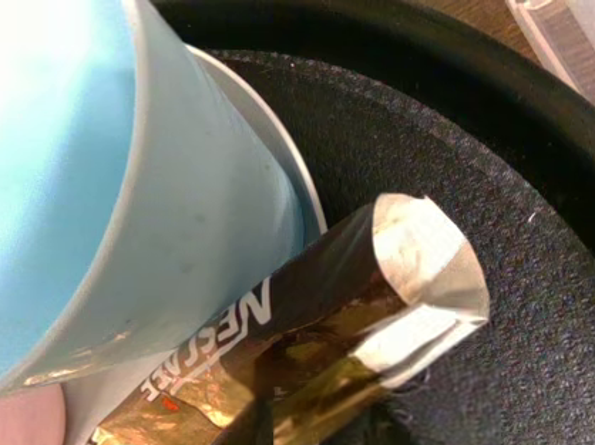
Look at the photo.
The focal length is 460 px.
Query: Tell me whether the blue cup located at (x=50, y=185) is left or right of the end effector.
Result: left
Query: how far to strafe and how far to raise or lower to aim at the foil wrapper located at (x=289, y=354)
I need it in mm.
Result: left 5, up 14
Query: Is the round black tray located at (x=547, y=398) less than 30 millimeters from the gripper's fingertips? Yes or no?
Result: no
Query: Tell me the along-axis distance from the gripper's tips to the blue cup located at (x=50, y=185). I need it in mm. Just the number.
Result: 25
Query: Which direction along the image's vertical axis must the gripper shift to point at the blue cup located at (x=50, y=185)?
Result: up
